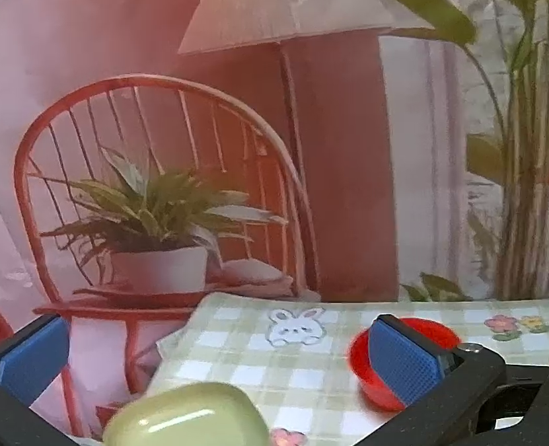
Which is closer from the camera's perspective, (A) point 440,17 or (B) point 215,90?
(A) point 440,17

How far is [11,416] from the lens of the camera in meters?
0.068

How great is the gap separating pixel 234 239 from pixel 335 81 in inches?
10.21

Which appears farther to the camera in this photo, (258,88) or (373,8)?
(258,88)

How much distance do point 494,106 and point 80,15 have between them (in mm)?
509

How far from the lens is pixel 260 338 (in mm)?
608

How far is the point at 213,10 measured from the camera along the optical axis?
0.519 meters

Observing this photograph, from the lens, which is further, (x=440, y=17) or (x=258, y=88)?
(x=258, y=88)

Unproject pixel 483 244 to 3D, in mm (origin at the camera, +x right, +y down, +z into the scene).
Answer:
(284, 30, 627)

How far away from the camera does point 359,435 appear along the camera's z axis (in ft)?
1.449

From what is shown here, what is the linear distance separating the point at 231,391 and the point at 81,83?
0.409 m

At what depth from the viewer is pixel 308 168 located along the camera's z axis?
61.1 cm

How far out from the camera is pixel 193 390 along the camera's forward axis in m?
0.490

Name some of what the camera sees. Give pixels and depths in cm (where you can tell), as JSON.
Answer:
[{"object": "red bowl", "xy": [362, 369]}, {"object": "light green square plate", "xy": [186, 421], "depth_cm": 47.9}, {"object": "printed backdrop", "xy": [226, 53], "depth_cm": 54.3}]

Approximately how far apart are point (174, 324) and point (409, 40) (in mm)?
542

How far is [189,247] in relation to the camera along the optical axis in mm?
693

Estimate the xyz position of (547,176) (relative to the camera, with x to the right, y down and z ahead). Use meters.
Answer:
(0.350, -0.055, 0.561)

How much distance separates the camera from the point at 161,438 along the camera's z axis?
458 millimetres
